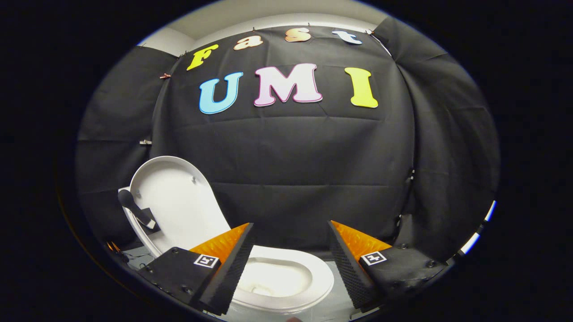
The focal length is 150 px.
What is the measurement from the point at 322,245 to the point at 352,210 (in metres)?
0.310

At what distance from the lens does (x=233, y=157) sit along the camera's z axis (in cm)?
74.3

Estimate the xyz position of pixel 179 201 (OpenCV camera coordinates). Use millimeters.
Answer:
(-363, 130, 368)

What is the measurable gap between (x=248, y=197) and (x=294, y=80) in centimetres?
77.6

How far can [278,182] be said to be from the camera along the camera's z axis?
73.3cm

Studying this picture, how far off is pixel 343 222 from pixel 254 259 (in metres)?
0.528

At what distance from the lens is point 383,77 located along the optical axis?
0.595 meters

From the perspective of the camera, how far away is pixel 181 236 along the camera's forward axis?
1.047 feet

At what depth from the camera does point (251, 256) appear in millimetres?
397

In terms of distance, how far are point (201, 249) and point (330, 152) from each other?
68.5 cm

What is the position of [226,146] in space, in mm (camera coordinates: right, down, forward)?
(-348, -126, 742)

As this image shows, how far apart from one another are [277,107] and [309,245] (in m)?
0.909

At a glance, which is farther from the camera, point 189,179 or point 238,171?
point 238,171

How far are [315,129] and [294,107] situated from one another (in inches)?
6.62

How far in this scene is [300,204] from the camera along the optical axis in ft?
2.408

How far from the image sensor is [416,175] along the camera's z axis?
0.622 meters

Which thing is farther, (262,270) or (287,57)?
(287,57)

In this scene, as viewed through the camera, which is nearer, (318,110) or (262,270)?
(262,270)

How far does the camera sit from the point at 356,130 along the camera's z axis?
0.666 metres

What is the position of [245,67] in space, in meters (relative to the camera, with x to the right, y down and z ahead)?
(-0.287, -0.723, 0.684)

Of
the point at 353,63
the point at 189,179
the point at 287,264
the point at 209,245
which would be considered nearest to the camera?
the point at 209,245

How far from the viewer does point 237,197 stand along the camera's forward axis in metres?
0.764

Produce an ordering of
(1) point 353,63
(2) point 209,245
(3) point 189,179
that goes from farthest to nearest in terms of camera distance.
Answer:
(1) point 353,63 → (3) point 189,179 → (2) point 209,245
